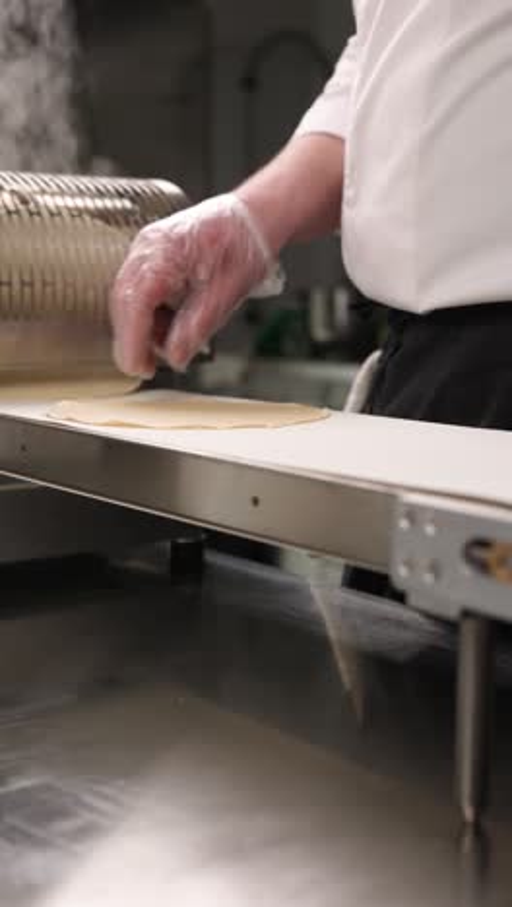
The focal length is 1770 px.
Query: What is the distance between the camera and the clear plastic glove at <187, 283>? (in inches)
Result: 53.4 in
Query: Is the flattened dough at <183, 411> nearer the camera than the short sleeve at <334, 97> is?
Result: Yes
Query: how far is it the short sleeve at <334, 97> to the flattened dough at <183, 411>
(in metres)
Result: 0.349 m
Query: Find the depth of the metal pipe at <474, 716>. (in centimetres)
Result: 93.2 cm
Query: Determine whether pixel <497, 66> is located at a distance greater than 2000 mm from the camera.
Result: No
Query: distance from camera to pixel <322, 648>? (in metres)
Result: 1.221 m
